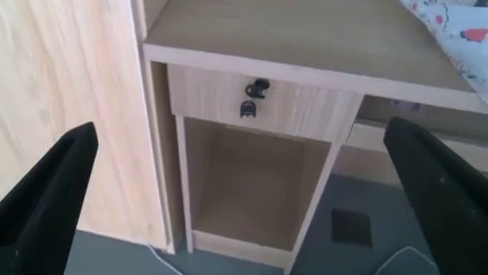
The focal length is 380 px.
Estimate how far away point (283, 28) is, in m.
0.545
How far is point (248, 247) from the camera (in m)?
0.963
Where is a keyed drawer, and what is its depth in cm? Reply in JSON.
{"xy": [302, 111], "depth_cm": 56.0}
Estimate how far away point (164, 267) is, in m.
1.019
